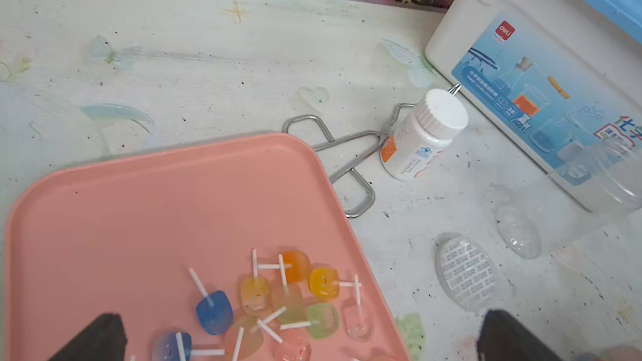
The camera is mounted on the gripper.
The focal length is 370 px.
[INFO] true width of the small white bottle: 4 centimetres
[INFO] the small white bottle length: 9 centimetres
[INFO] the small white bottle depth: 31 centimetres
